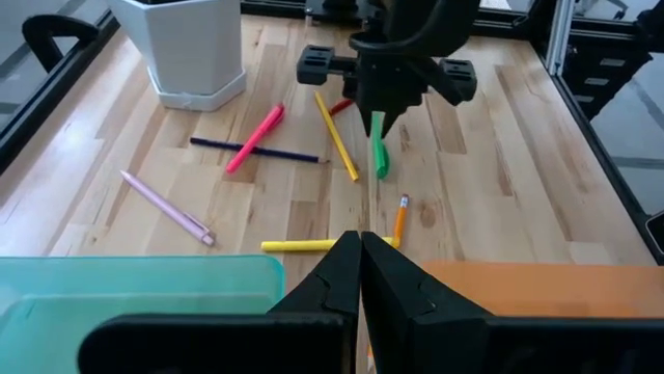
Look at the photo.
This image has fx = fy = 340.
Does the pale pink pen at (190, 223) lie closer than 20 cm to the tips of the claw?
no
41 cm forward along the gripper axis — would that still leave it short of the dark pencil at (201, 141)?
no
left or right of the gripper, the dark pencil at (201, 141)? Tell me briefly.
Left, no doubt.
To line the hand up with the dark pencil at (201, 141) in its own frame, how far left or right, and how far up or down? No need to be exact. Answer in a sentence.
Move the gripper 17 cm to the left and 3 cm down.
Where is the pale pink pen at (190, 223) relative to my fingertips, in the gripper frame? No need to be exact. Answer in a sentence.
It's 16 cm to the left, 10 cm down and 22 cm forward.
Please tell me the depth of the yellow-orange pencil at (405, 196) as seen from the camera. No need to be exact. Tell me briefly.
The camera is 39 cm from the yellow-orange pencil at (405, 196).
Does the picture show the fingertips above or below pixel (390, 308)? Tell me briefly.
The fingertips appear above pixel (390, 308) in the picture.
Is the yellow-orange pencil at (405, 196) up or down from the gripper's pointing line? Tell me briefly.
Go down.
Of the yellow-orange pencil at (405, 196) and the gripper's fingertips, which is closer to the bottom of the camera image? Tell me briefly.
The gripper's fingertips are nearer the bottom of the camera image than the yellow-orange pencil at (405, 196).
